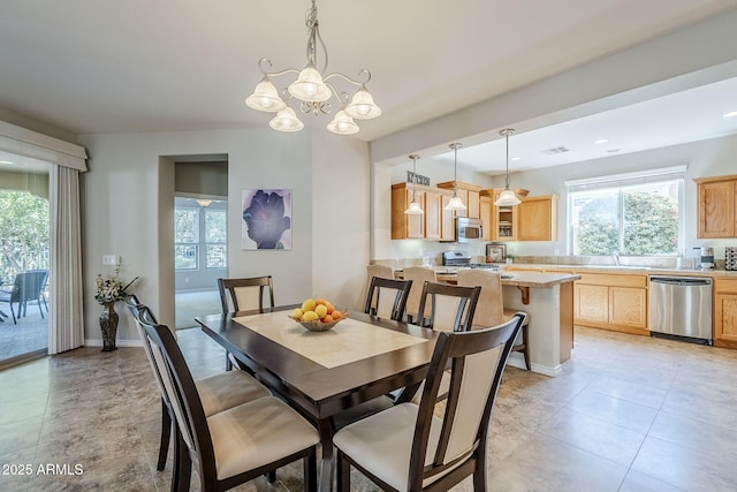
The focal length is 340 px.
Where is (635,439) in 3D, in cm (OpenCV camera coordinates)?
(172, 125, 216)

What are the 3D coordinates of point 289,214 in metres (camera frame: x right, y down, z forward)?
(-0.96, -0.38, 4.07)

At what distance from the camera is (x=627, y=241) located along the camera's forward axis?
5.52 m

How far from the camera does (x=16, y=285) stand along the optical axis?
370cm

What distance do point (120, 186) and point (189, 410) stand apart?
414 centimetres

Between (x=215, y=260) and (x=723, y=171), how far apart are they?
10606 mm

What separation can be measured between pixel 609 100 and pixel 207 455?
3379 millimetres

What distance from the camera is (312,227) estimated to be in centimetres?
405

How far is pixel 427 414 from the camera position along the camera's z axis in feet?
3.52

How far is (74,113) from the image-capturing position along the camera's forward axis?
3592mm

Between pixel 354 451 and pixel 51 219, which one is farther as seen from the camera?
pixel 51 219

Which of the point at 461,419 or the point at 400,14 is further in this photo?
the point at 400,14

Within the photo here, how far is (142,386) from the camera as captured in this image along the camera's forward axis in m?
3.02

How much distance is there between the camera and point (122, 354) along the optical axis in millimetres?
3898

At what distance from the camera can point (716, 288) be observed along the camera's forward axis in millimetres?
4055

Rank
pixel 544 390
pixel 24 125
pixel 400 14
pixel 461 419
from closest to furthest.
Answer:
pixel 461 419 → pixel 400 14 → pixel 544 390 → pixel 24 125

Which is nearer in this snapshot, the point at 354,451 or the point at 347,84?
the point at 354,451

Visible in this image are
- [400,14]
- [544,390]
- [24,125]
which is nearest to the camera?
[400,14]

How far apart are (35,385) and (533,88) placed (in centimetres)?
518

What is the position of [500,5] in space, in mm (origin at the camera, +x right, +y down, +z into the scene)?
(780, -1424, 1986)

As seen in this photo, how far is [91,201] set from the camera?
420 centimetres

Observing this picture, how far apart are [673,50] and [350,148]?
3.18 meters

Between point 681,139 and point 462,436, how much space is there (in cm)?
574
